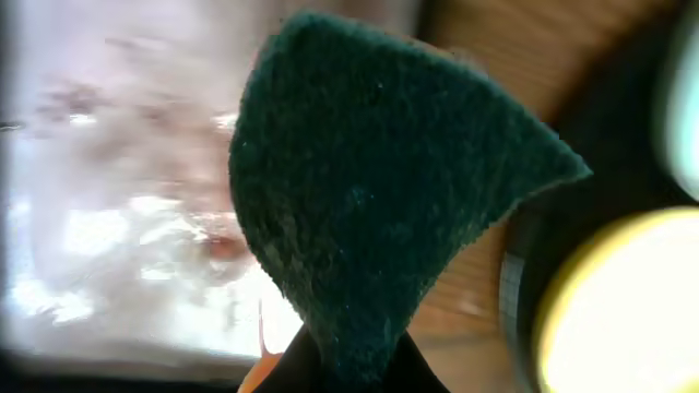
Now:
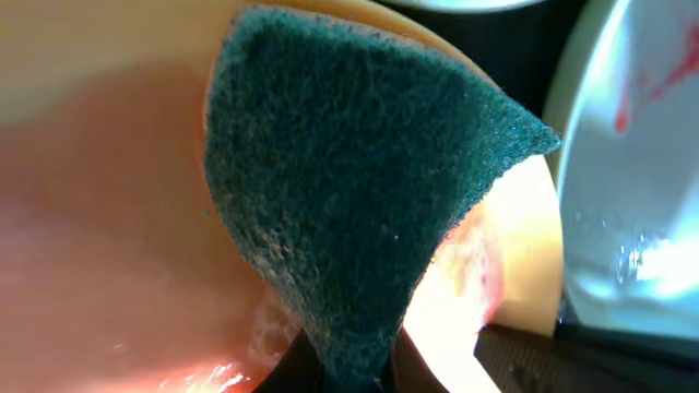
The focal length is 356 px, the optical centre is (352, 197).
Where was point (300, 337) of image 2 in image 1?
on the gripper
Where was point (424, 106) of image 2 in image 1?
moved
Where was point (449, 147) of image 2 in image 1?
moved
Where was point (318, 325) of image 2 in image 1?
on the gripper
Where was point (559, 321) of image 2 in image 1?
out of view
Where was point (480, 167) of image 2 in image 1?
moved
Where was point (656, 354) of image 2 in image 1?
out of view
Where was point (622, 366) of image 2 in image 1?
out of view
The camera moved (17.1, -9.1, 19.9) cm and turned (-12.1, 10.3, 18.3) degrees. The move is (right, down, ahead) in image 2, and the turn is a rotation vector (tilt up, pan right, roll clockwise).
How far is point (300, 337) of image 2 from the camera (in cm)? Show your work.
Same point in image 1: it moves with the camera, so can't triangulate
Depth ≈ 7.3 cm
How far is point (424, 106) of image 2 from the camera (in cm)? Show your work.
Same point in image 1: it moved, so can't triangulate
Depth ≈ 7.5 cm
